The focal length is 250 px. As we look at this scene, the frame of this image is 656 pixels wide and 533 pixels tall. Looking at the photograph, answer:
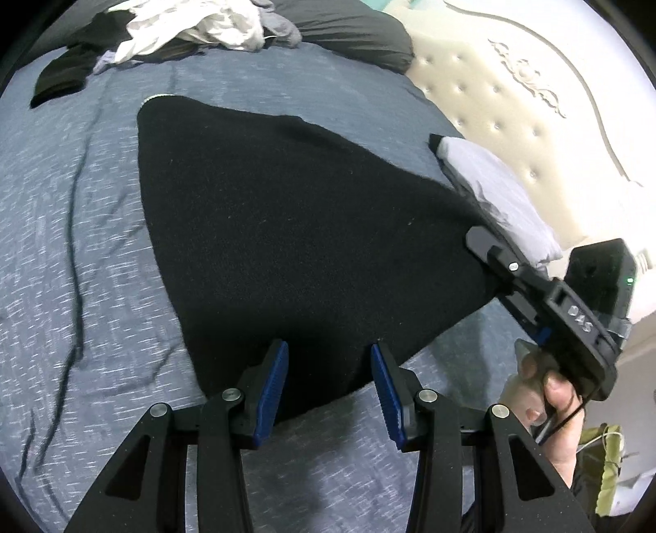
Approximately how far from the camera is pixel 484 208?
44.0 centimetres

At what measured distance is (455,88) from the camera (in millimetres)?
595

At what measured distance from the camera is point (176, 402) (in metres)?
0.16

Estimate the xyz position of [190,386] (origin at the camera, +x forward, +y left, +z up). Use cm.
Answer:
(16.9, 11.1, -8.6)

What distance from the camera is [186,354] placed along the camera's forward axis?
6.96 inches

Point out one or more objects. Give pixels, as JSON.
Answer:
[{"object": "bed", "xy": [82, 204]}, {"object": "black garment", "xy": [295, 229]}, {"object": "padded cream headboard", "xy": [512, 102]}]

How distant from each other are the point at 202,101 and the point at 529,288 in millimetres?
459

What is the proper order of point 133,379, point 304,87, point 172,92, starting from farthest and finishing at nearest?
point 304,87 → point 172,92 → point 133,379

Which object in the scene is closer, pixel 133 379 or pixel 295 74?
pixel 133 379

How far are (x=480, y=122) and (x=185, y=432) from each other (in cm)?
93.6

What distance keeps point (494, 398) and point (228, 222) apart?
42.2cm

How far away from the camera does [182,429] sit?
0.178 feet

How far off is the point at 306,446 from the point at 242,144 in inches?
10.35

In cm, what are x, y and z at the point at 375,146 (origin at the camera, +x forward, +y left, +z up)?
(41.8, -8.9, 25.0)

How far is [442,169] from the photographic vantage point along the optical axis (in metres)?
0.51

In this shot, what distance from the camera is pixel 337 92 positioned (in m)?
0.46

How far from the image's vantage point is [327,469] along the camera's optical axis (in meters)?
0.19

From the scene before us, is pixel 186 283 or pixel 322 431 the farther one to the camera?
pixel 322 431
